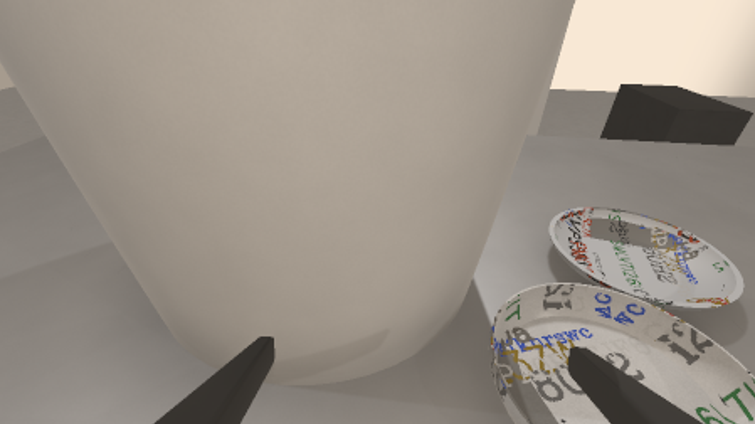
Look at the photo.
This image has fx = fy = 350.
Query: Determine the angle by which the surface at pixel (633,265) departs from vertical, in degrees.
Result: 90°
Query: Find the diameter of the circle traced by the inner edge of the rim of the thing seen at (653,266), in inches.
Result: 3.5 inches
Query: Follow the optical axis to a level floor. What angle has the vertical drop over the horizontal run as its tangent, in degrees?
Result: 31°
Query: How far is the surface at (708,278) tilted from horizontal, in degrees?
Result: 38°
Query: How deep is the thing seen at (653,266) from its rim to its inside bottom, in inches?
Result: 0.5 inches
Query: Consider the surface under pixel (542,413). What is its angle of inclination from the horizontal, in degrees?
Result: 0°
